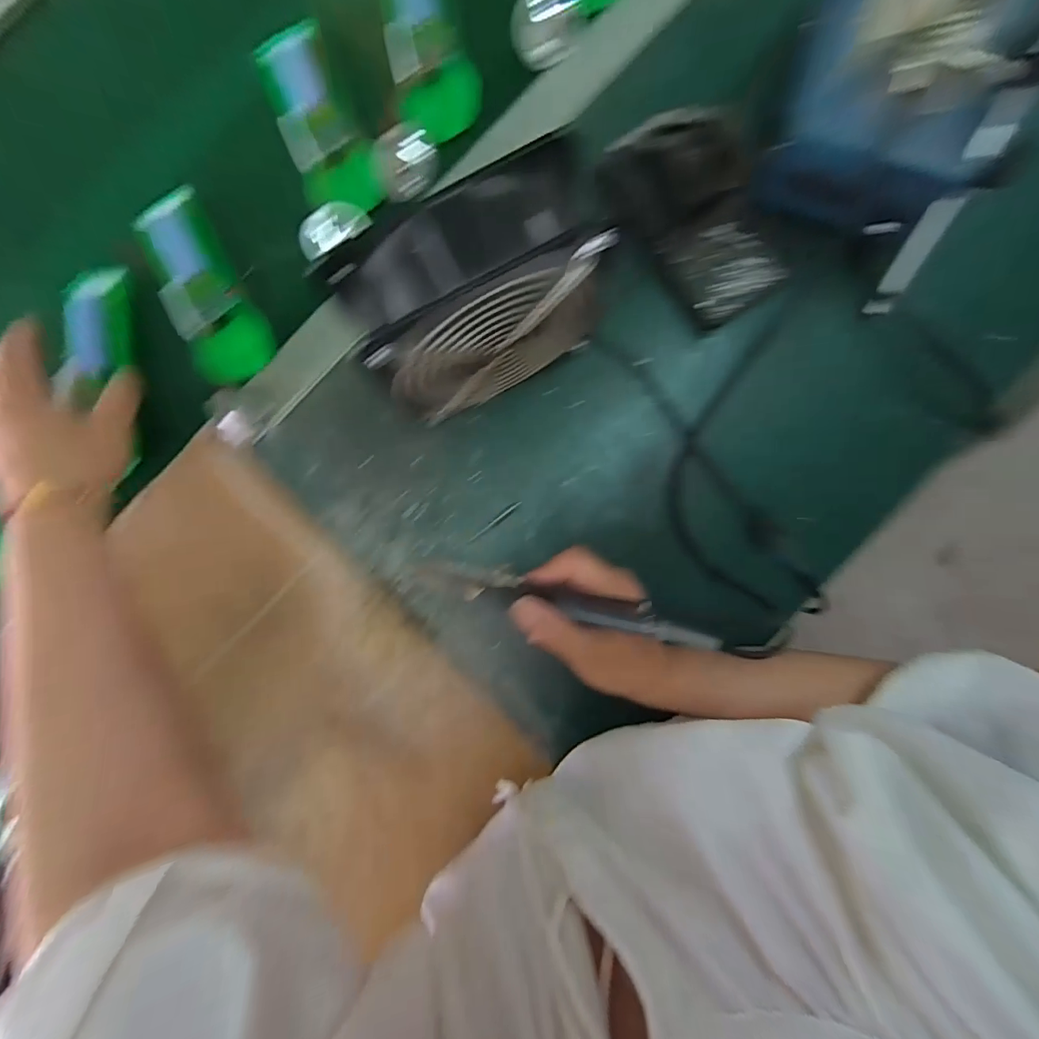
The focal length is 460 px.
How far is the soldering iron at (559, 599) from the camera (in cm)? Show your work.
Edges: (419, 573), (717, 637)
Real size parallel to the image plane ≈ 19.5 cm
Size in the image = √((717 − 419)² + (637 − 573)²) = 305 px
Depth = focal length × real size / size in the image = 460 × 19.5 / 305 = 29.4 cm
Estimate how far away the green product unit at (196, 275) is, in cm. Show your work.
Edges: (153, 203), (252, 378)
Real size parallel to the image plane ≈ 16.3 cm
Size in the image = √((252 − 153)² + (378 − 203)²) = 201 px
Depth = focal length × real size / size in the image = 460 × 16.3 / 201 = 37.3 cm
